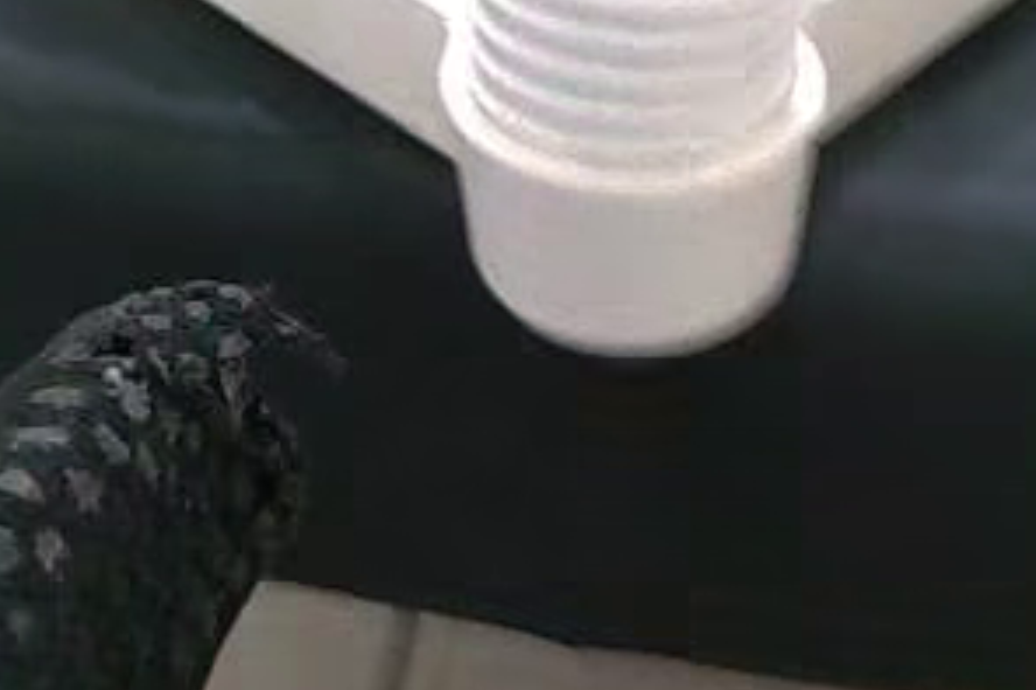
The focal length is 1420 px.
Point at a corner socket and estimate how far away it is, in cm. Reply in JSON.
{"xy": [638, 180], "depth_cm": 20.0}
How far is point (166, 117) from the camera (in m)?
0.271
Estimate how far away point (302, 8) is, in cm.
26.4
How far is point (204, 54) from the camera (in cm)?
28.4
